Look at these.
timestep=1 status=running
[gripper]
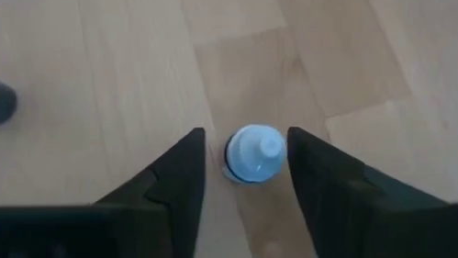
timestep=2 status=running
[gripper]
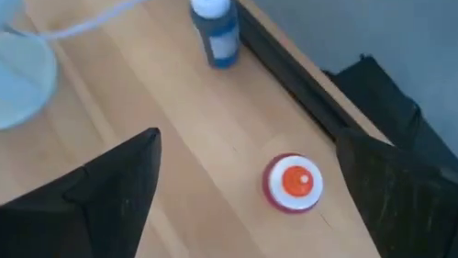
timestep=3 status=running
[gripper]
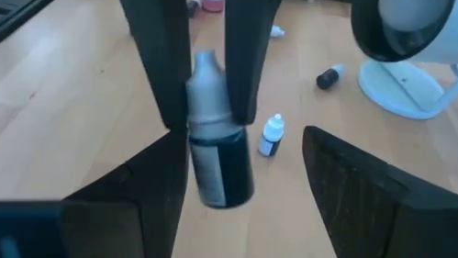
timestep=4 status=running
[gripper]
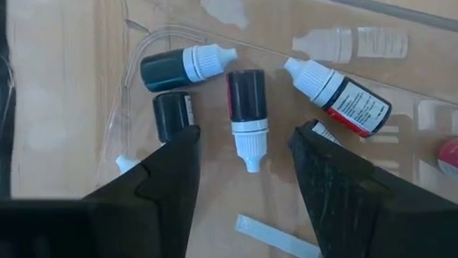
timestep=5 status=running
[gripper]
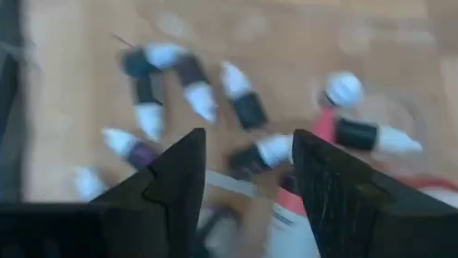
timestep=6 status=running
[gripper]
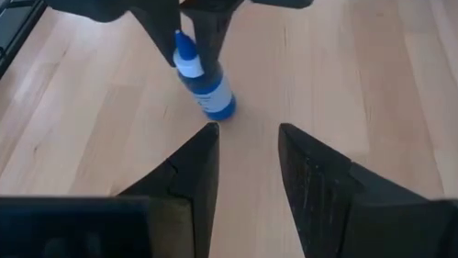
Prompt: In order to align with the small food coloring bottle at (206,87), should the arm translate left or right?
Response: left

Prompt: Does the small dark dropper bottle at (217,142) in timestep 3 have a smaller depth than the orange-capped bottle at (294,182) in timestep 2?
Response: yes

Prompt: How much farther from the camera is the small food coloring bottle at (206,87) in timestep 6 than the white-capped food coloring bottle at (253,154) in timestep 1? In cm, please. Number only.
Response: 15.8

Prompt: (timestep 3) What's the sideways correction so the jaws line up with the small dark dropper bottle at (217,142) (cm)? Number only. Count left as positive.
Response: 1.1

